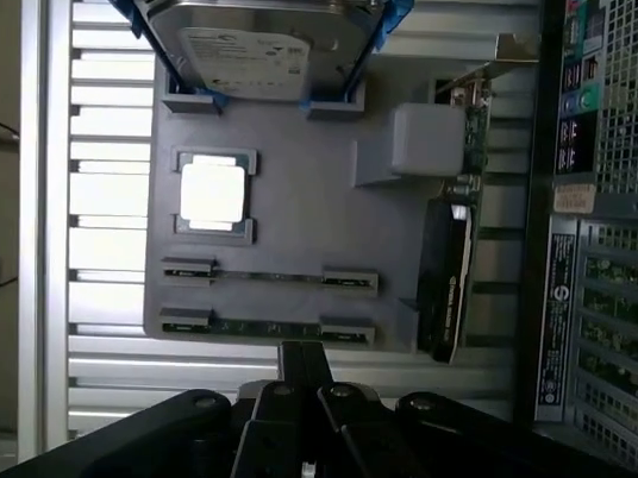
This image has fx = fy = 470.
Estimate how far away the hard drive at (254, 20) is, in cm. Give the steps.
Actual size ≈ 11.2 cm
Opposite edges: (119, 10), (390, 32)
Size in pixels = sqrt((390 - 119)^2 + (32 - 10)^2) = 272 px
Depth = focal length * actual size / size in pixels = 470 * 11.2 / 272 = 19.4 cm
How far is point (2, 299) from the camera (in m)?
1.227
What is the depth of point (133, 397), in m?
0.346
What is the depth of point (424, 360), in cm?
33.9
